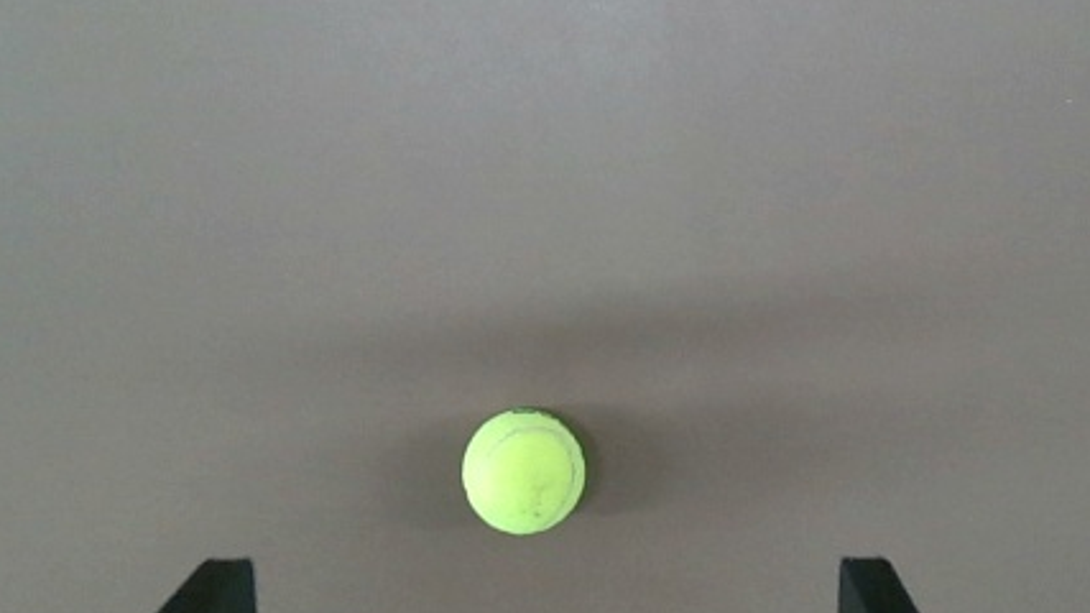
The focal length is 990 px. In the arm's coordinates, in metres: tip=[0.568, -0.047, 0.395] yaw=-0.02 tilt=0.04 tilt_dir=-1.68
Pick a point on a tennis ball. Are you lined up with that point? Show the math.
Tennis ball: at (522, 461)
Going straight down, the gripper lands at: (597, 228)
Error right in the image ≈ -0.042 m
Error up in the image ≈ -0.117 m
Image right, in the arm's axes = (cos(yaw), sin(yaw)) = (cos(-0.02), sin(-0.02)) = (1.000, -0.020)
Image up, in the arm's axes = (-sin(yaw), cos(yaw)) = (0.020, 1.000)
Move = error right × image right + error up × image up = -0.042 × (1.000, -0.020) + (-0.117) × (0.020, 1.000) = (-0.044, -0.116) m
Goal = tip + move = (0.568, -0.047) + (-0.044, -0.116) = (0.524, -0.163) m
Length of the move = √((-0.044)² + (-0.116)²) = 0.124 m
Lined up (within 0.02 m)? 0.124 ≥ 0.02, so no
